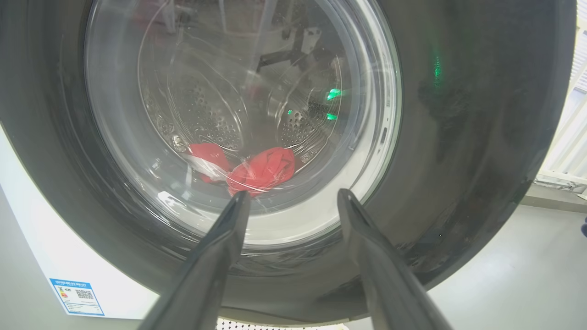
Comparing how far the spot at column 491, row 252 and the spot at column 61, row 286 are from the camera, the nearer is the spot at column 61, row 286.
From where the picture was taken, the spot at column 55, row 257 is about 31.9 cm away.
Of the two, the spot at column 521, row 249 and the spot at column 70, row 247, the farther is the spot at column 521, row 249.
The distance of the spot at column 521, row 249 from the spot at column 61, row 286 is about 149.2 cm.
The spot at column 59, row 272 lies at roughly 33.5 cm from the camera.
Relative to the camera, the spot at column 497, row 318 sits at a depth of 59.8 cm.
